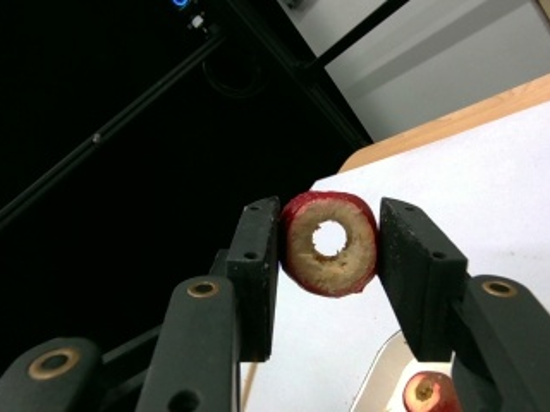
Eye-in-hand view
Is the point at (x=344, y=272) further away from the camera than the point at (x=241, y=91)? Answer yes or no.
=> No
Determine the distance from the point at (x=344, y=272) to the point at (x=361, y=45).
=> That's roughly 1.70 m.
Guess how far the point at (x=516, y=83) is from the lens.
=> Roughly 1.34 m from the viewpoint.
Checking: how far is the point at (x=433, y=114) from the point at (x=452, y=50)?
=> Estimated: 0.28 m.
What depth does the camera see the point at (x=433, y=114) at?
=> I'd estimate 1.60 m.
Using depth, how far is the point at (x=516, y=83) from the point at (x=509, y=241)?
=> My estimate is 1.42 m.
